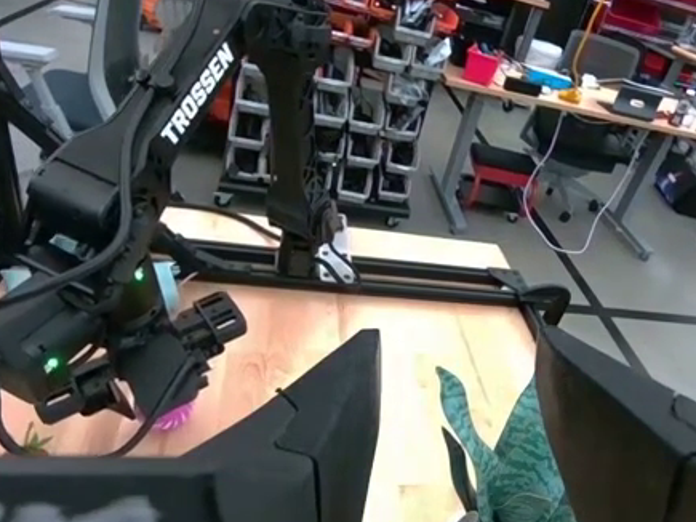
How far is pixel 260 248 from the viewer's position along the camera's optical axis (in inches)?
31.82

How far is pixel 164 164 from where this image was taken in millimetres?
398

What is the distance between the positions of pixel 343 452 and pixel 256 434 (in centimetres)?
1.4

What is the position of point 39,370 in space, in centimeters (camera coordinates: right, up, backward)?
(-20.1, -7.2, -36.1)

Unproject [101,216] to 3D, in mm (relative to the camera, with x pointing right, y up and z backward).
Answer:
(-160, 29, -358)

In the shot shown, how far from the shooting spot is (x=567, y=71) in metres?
2.738

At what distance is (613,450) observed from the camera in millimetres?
68

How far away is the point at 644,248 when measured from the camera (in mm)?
2921

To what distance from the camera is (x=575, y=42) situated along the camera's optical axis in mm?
2926

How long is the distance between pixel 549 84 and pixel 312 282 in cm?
219.5

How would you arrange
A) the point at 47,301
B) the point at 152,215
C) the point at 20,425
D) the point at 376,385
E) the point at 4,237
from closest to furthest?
1. the point at 376,385
2. the point at 47,301
3. the point at 152,215
4. the point at 20,425
5. the point at 4,237

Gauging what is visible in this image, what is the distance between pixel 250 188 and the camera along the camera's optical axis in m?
2.418

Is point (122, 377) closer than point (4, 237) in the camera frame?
Yes

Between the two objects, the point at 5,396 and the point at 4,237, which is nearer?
the point at 5,396

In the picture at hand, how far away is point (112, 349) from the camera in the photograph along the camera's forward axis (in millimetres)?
438

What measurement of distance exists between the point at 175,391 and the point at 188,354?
1.26 inches

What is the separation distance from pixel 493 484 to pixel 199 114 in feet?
1.182

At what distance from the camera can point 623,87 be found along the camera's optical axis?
95.96 inches

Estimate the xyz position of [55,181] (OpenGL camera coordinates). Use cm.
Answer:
(-19.3, 5.3, -36.6)

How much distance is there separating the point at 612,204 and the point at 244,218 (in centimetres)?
310.7

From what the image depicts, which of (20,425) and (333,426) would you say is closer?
(333,426)

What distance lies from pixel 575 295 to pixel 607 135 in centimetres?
112.0

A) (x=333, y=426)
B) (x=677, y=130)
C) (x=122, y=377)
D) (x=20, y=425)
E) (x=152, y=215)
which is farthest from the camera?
(x=677, y=130)
